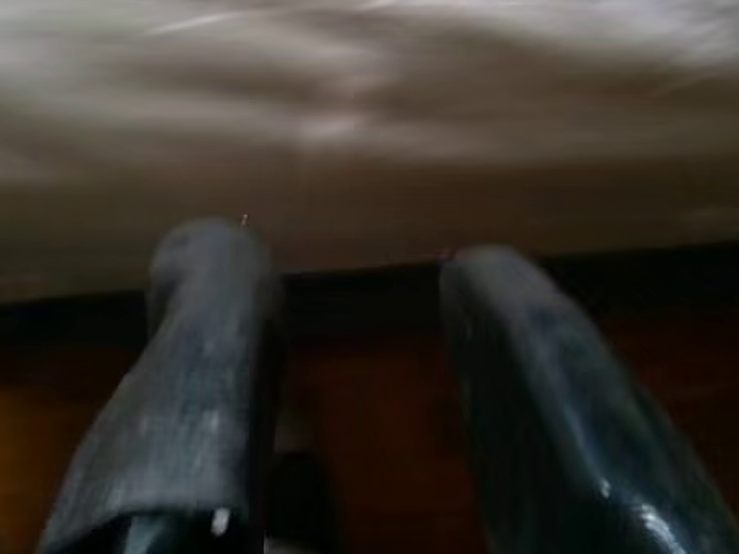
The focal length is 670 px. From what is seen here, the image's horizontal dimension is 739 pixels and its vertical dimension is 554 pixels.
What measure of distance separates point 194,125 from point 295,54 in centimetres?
4.6

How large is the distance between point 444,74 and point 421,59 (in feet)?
0.034

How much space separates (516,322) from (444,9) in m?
0.195

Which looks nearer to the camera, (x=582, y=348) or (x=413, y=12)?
(x=582, y=348)

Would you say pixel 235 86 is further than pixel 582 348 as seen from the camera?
Yes

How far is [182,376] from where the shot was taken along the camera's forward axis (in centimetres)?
6.2

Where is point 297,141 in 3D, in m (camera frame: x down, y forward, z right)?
(-0.051, 0.246, -0.028)

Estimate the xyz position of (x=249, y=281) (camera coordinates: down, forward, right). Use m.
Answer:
(0.000, 0.076, -0.014)

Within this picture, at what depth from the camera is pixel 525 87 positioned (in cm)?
24.7

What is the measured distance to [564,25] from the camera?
0.800 ft

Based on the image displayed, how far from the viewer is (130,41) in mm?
232

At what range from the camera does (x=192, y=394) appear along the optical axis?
0.060 metres

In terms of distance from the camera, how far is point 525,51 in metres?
0.243

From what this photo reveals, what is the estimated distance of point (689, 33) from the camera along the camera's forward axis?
0.827 ft

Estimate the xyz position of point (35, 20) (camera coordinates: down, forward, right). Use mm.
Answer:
(-93, 228, -121)

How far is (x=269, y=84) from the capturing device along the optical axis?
0.781 ft

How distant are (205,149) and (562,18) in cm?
14.3

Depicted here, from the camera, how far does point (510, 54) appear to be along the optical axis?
0.243 meters

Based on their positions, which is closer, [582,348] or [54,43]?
[582,348]

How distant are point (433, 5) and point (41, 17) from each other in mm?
143
